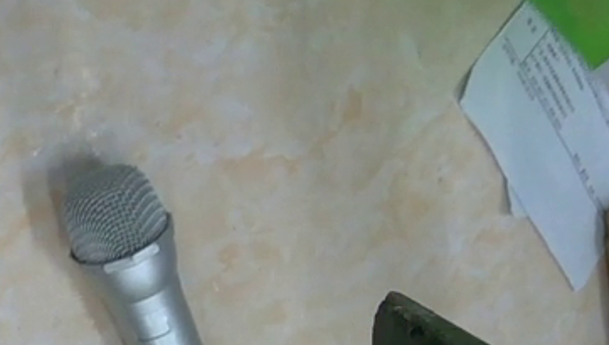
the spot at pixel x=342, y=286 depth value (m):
0.44
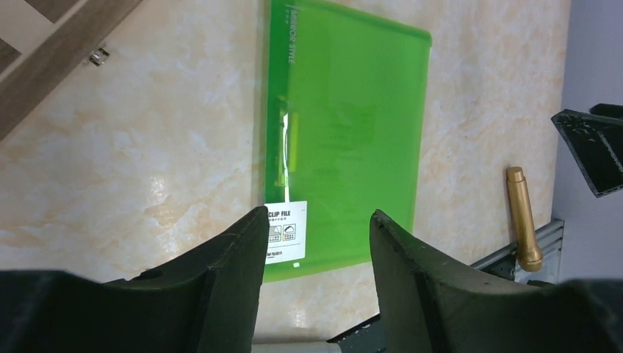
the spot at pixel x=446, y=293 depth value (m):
0.06
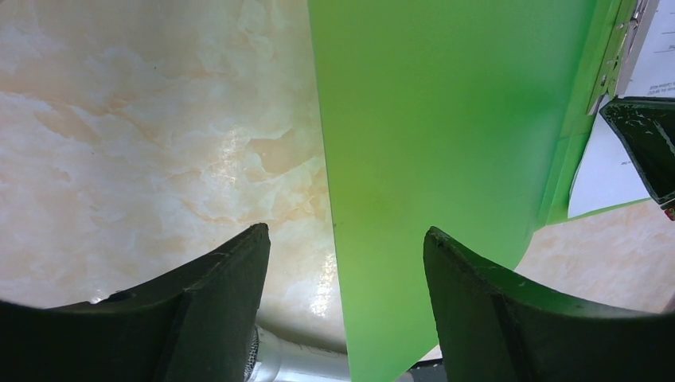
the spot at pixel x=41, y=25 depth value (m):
0.16
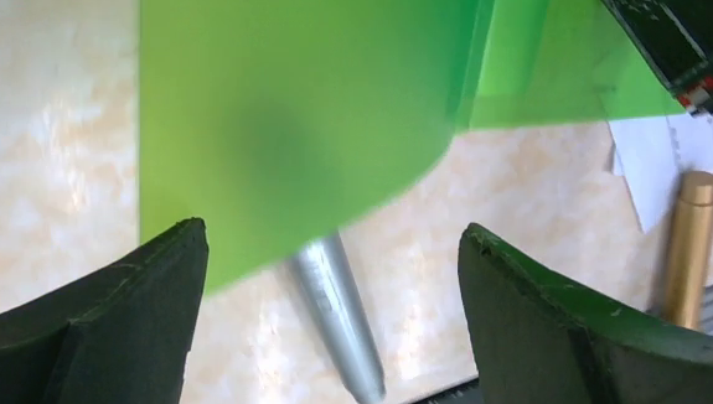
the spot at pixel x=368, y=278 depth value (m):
0.37
